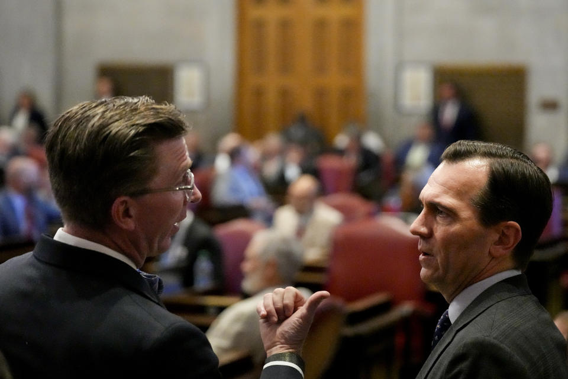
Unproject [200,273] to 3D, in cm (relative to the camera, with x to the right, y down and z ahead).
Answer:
(-60, 60, 574)

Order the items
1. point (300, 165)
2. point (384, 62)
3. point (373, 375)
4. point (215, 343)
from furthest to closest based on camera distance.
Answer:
point (384, 62)
point (300, 165)
point (373, 375)
point (215, 343)

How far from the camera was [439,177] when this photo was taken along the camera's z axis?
5.82ft

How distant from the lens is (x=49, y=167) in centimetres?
158

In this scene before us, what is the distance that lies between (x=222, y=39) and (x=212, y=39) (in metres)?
0.17

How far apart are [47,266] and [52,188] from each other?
0.51 feet

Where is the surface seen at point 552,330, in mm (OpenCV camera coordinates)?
(555, 290, 1650)

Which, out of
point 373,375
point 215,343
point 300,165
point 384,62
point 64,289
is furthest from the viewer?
point 384,62

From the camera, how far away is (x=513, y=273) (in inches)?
67.9

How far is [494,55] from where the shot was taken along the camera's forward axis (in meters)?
12.8

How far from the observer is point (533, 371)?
1538 mm

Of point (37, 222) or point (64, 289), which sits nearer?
point (64, 289)

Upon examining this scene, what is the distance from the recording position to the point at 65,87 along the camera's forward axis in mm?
13883

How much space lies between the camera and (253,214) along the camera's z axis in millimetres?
8641

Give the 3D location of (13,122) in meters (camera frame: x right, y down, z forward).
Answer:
(-4.48, -1.11, 13.25)

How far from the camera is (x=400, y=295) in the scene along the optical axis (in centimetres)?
512

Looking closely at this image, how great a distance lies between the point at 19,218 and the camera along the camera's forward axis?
22.0 feet

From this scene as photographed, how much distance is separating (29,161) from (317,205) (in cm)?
262

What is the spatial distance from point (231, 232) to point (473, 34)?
823cm

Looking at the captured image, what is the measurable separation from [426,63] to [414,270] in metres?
8.44

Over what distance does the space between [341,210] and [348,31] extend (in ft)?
19.6

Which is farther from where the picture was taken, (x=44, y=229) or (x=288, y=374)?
(x=44, y=229)

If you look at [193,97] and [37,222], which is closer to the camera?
[37,222]
